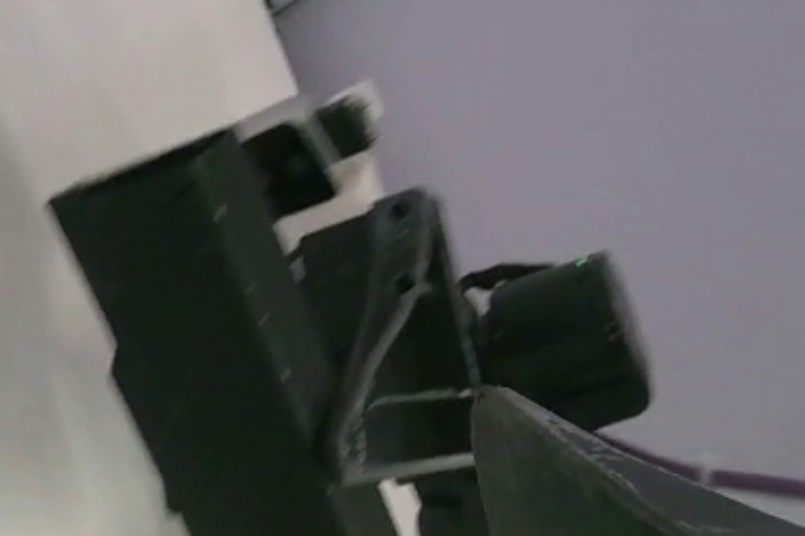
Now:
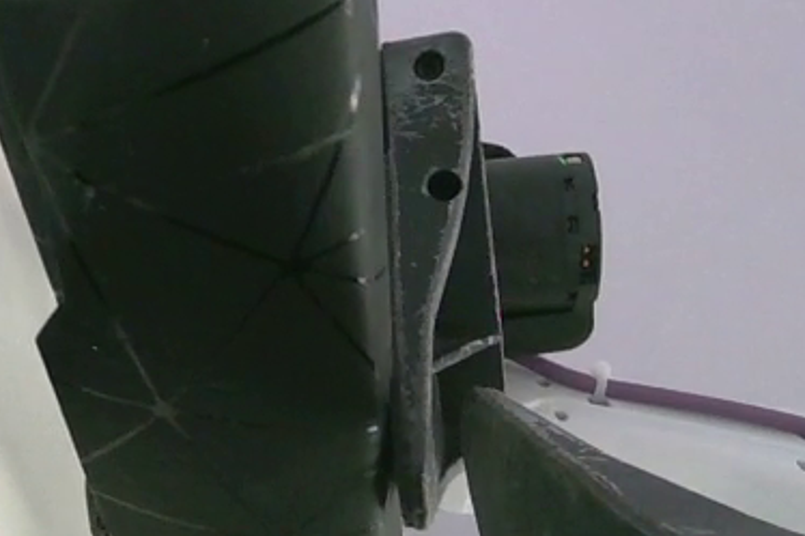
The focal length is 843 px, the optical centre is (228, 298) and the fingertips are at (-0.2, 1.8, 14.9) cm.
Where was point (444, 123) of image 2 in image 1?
[408, 245]
